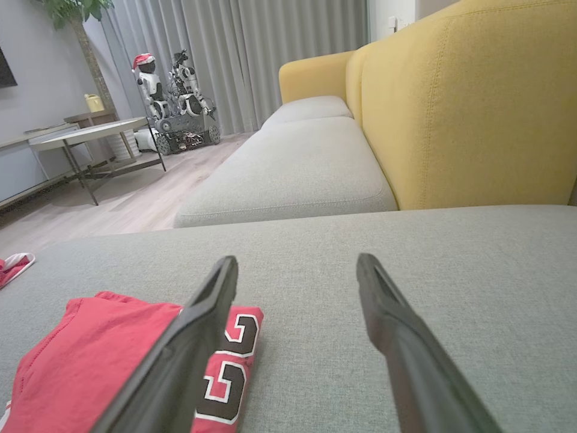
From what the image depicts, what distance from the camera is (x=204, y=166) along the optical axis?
2.646 metres

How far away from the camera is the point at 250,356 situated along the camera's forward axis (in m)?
0.244

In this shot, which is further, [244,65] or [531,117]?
[244,65]

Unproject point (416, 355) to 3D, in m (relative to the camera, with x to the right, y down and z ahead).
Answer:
(0.030, 0.032, 0.066)

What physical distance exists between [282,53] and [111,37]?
2081 mm

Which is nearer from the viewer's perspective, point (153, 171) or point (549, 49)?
point (549, 49)

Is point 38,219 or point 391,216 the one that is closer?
point 391,216

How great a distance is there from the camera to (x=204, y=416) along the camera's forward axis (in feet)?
0.647

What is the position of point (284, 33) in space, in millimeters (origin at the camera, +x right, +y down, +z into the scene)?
(-44, -2047, 3464)

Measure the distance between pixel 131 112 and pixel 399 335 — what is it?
4650 millimetres

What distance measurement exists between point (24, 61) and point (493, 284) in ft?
12.315

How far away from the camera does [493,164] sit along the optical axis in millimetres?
536

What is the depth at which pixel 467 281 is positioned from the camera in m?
0.307

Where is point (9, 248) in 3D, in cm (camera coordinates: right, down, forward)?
(-158.9, 18.1, 164.2)

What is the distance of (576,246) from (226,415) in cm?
43.4

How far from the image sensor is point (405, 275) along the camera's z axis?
1.084 feet

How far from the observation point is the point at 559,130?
0.500m

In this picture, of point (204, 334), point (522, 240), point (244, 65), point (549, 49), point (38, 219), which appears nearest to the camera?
point (204, 334)

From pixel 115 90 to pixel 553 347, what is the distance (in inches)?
176.25

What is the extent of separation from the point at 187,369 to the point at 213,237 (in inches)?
17.70

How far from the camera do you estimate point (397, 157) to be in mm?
706

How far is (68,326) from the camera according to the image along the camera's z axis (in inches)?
11.21

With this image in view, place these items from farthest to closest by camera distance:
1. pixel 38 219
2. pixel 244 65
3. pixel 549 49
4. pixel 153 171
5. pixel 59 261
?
pixel 244 65 > pixel 153 171 > pixel 38 219 > pixel 59 261 > pixel 549 49
